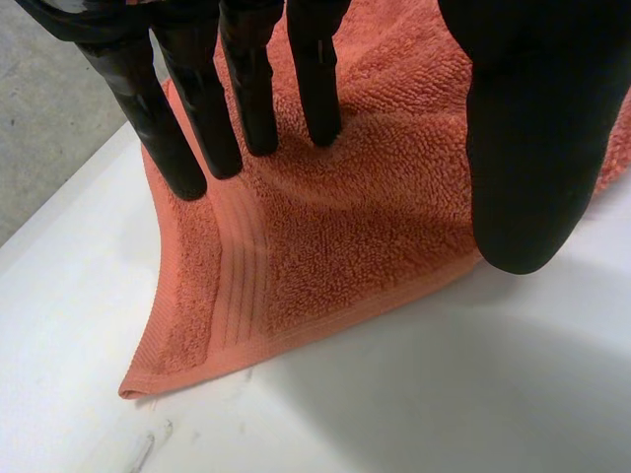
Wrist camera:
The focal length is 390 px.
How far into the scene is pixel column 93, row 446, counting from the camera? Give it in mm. I'd estimate 168 millimeters.
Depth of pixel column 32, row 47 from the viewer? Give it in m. That's 0.539 meters.
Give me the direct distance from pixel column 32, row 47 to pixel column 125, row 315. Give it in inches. roughly 21.0 inches
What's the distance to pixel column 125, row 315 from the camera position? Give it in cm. Around 22.1 centimeters.
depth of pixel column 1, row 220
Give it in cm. Close to 56.0 centimeters.
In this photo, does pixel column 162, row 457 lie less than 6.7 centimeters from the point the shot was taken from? nope
